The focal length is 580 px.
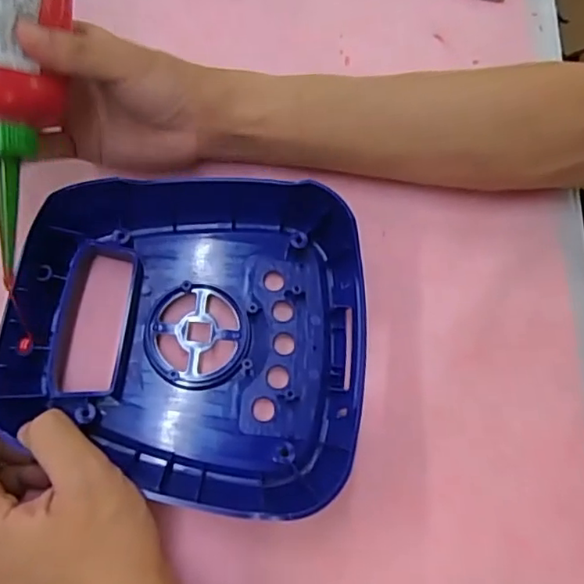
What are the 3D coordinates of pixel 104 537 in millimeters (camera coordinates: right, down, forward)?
(-76, 95, 235)

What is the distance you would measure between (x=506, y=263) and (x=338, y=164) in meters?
0.115

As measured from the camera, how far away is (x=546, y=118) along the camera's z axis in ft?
1.071

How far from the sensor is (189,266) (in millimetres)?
332

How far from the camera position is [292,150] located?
1.111 feet

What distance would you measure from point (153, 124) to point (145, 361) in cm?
13.0

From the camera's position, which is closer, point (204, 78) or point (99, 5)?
point (204, 78)

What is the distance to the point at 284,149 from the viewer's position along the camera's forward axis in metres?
0.337

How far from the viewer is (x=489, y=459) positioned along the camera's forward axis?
0.317 m

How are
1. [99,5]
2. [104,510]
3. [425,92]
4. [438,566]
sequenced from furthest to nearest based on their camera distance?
[99,5] > [425,92] > [438,566] > [104,510]

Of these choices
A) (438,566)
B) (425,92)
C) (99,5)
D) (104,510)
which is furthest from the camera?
(99,5)

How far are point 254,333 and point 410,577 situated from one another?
5.37 inches

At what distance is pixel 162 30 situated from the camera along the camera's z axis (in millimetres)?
401

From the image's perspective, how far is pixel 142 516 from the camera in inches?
9.78

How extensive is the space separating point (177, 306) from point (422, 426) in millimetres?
145

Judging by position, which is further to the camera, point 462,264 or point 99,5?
point 99,5

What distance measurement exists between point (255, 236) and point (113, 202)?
0.278ft

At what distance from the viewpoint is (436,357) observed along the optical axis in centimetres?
33.1

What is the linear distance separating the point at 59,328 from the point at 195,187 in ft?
0.356

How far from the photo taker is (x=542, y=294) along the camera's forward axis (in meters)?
0.356

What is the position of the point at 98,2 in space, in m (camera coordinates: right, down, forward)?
(-0.148, -0.219, 0.400)

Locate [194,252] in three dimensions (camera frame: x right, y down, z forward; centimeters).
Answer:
(-5.9, -2.5, 33.4)

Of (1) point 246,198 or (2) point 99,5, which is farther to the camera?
(2) point 99,5
